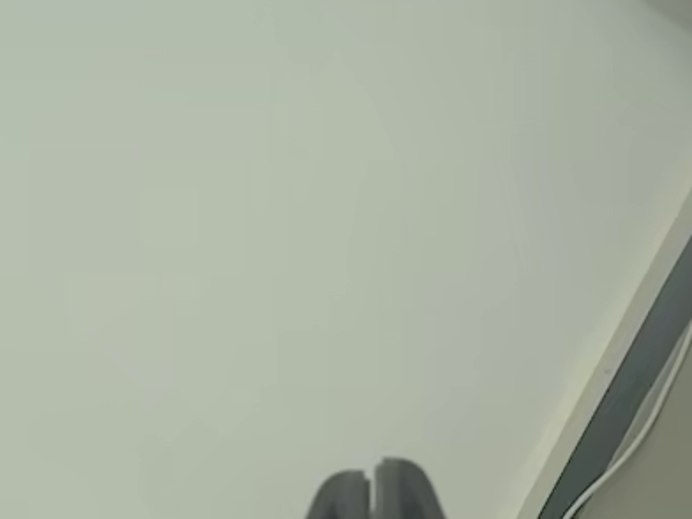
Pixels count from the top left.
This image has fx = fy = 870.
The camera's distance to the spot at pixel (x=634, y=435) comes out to 32.4 inches.
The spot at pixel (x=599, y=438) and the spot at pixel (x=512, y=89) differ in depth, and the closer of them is the spot at pixel (x=512, y=89).
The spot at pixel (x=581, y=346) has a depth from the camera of 31.7 inches.
